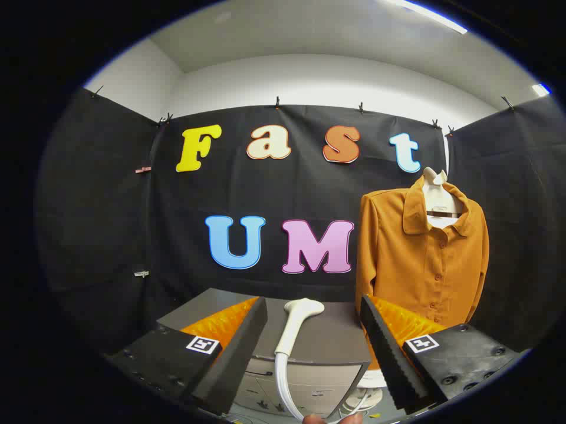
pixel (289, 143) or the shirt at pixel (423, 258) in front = the shirt at pixel (423, 258)
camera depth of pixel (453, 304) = 0.323m
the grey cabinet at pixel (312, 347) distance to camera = 0.336m
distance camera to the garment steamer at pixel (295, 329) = 0.397m
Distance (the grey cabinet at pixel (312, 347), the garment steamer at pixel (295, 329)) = 0.074m
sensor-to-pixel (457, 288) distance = 0.328m
